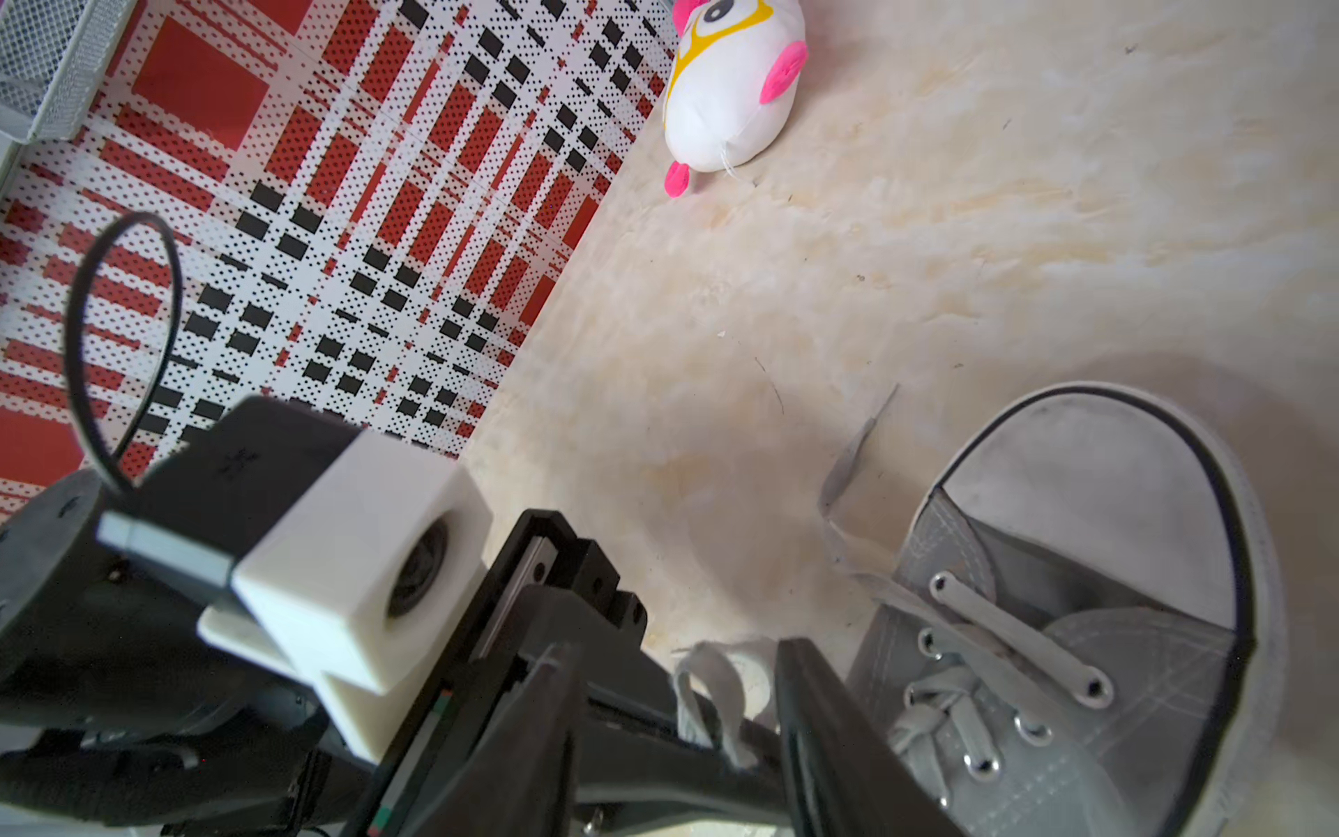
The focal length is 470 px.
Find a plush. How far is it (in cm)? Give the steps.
Location: (731, 86)
Edge pixels: (665, 99), (794, 99)
Span in pixels = 794 − 665 = 129 px
Real span ≈ 9.4 cm
Distance from the camera = focal length × real span ÷ span in pixels = 470 × 9.4 ÷ 129 = 34.2 cm
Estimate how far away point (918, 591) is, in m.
0.154
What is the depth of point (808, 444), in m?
0.250
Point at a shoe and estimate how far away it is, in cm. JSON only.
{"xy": [1086, 615], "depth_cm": 12.4}
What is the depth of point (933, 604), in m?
0.150
